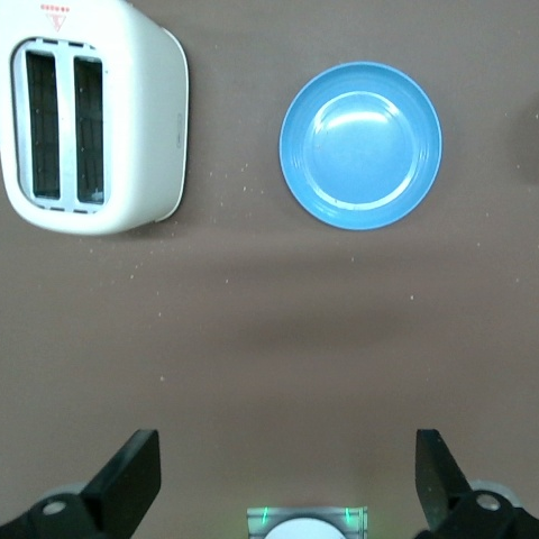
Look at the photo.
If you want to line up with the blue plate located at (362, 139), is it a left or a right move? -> Right
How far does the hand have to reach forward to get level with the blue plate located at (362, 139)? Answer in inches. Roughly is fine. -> 16 in
